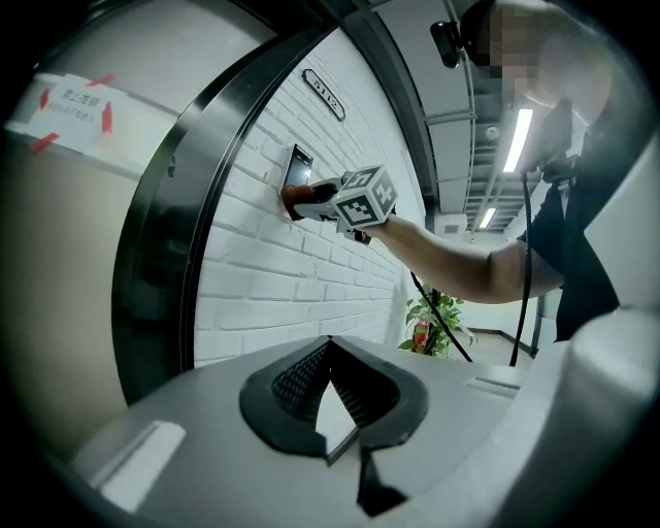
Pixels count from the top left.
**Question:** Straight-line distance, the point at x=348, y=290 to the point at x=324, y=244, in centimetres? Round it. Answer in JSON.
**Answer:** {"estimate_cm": 23}

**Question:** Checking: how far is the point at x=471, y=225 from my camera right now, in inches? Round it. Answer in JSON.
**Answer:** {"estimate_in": 147}

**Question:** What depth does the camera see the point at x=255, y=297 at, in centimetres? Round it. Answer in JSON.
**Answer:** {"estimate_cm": 31}

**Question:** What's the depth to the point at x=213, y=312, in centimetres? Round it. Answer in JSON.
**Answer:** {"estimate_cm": 24}

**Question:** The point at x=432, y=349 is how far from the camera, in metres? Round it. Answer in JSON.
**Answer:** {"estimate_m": 1.15}

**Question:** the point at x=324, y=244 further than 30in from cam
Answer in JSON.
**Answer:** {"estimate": false}

